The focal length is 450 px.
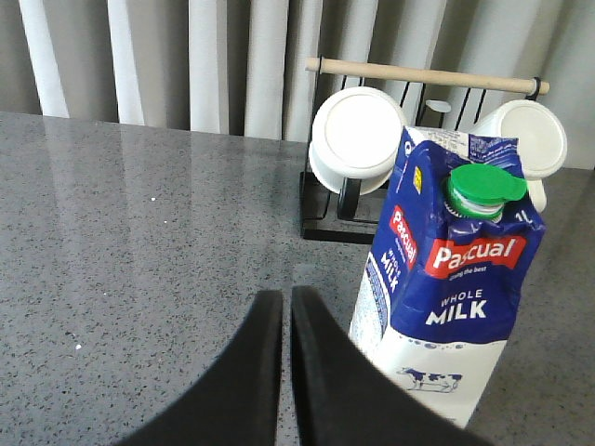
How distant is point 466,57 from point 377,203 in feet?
0.881

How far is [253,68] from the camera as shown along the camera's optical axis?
657mm

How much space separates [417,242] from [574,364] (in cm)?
25.0

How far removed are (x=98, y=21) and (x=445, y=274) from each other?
2.053ft

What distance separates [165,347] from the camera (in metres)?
0.359

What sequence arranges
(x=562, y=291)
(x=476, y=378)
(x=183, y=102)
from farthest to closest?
(x=183, y=102)
(x=562, y=291)
(x=476, y=378)

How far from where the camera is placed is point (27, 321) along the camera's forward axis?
0.366 meters

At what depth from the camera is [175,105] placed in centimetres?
70.0

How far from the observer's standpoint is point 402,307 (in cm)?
24.5

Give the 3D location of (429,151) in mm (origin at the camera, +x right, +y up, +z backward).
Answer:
(68, 26, -238)

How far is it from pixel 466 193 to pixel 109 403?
0.889ft

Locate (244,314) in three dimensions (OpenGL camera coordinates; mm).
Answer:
(-47, -97, -396)

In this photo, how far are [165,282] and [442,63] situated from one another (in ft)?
1.614

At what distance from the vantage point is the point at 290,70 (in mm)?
654

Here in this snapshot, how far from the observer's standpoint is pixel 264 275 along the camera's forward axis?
0.440 meters

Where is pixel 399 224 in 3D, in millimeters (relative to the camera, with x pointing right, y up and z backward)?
(61, -13, -274)

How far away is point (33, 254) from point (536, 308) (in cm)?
48.3

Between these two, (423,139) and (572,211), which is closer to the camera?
(423,139)

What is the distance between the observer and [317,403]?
0.069m

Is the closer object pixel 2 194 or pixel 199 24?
pixel 2 194

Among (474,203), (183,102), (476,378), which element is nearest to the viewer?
(474,203)

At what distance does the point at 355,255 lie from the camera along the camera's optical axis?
48.1 cm

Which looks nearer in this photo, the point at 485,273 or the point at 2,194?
the point at 485,273
